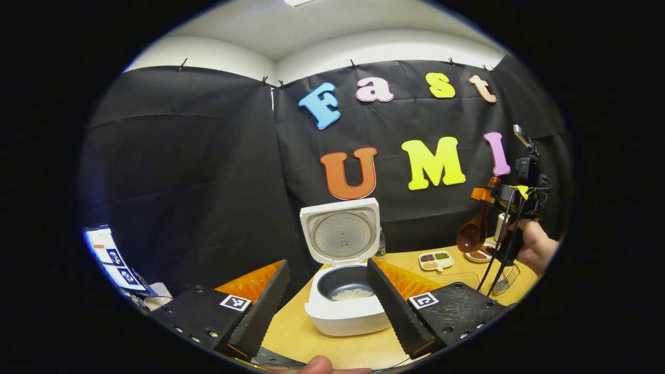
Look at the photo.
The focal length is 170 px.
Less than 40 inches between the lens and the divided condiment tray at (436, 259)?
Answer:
Yes.
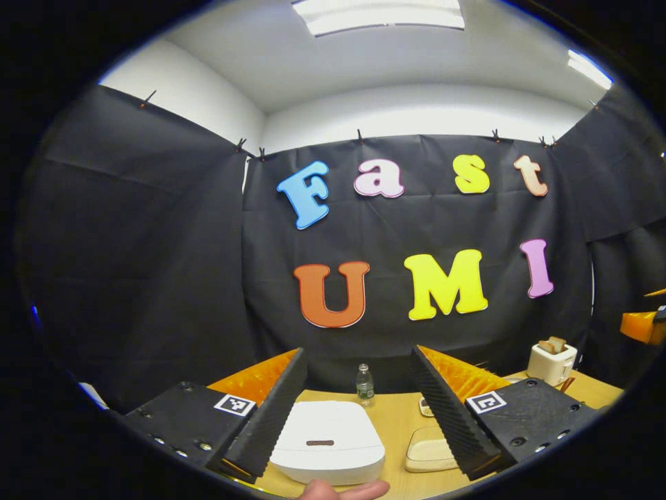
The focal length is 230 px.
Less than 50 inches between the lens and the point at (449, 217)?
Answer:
Yes.
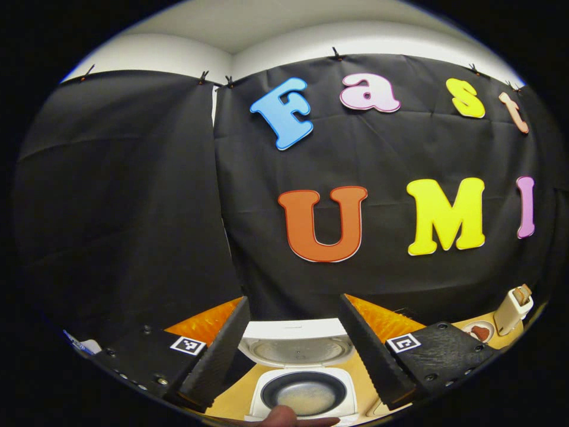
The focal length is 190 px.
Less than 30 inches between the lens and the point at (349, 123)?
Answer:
Yes.
